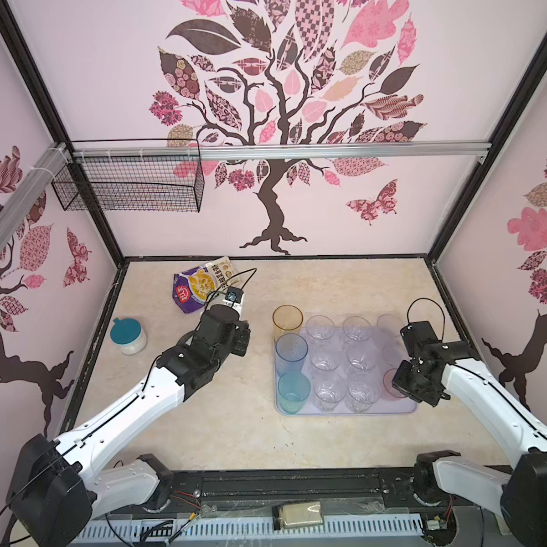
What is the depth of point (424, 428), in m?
0.846
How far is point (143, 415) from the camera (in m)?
0.480
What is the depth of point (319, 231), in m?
1.210
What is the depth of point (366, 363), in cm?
94.1
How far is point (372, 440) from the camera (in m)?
0.832
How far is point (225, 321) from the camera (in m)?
0.587
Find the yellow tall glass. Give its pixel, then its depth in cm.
(289, 319), 90.5 cm
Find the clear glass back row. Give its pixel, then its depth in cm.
(362, 357), 90.2 cm
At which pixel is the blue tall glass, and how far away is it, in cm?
(289, 356), 81.8 cm
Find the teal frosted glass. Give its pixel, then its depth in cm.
(292, 388), 88.8 cm
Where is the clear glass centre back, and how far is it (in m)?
(363, 393), 0.893 m
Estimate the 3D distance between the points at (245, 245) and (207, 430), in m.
0.653
